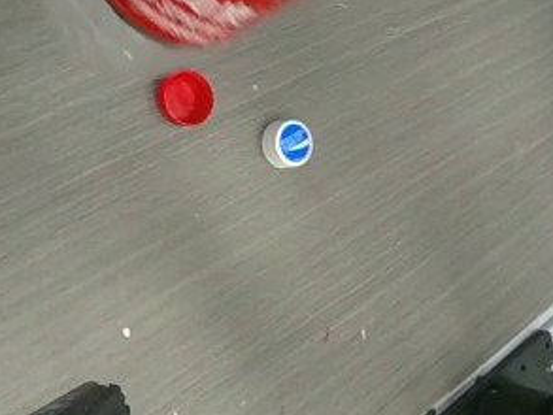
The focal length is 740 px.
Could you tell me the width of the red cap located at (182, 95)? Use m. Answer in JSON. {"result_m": 0.033}
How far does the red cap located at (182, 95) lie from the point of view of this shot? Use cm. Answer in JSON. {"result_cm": 43.4}
